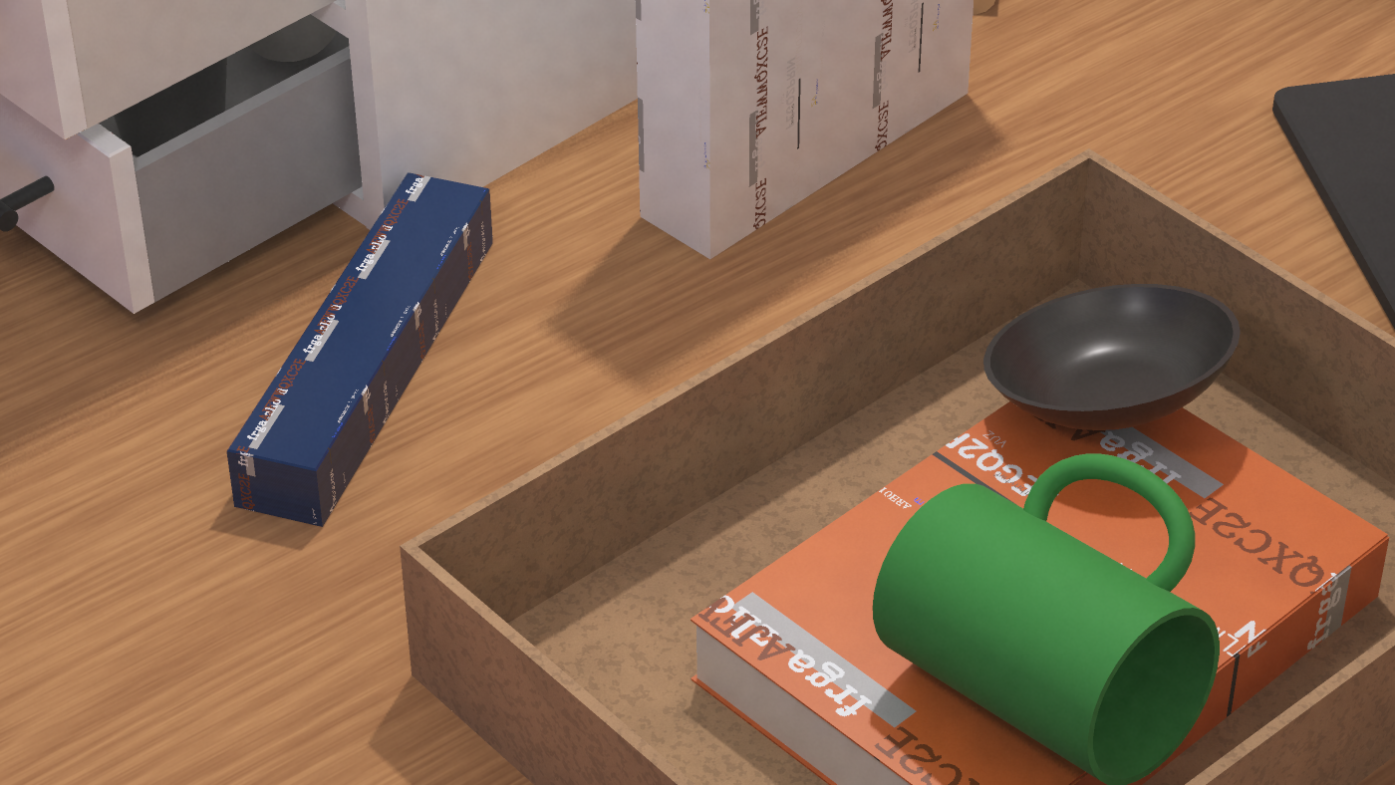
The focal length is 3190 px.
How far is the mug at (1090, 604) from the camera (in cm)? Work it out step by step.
Actual size ≈ 12.9 cm
Edge pixels: (927, 502), (1213, 681)
Size in the image = √((1213 - 927)² + (681 - 502)²) = 337 px
Depth = focal length × actual size / size in the image = 3190 × 12.9 / 337 = 122.1 cm
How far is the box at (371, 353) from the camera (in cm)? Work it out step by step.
Actual size ≈ 5.3 cm
Edge pixels: (313, 318), (412, 378)
Size in the image = √((412 - 313)² + (378 - 318)²) = 116 px
Depth = focal length × actual size / size in the image = 3190 × 5.3 / 116 = 145.8 cm
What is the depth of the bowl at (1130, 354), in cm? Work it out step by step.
Actual size ≈ 10.9 cm
Edge pixels: (986, 375), (1238, 339)
Size in the image = √((1238 - 986)² + (375 - 339)²) = 255 px
Depth = focal length × actual size / size in the image = 3190 × 10.9 / 255 = 136.4 cm
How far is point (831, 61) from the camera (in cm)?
153.2
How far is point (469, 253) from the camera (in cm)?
151.5
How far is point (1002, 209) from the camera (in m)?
1.45
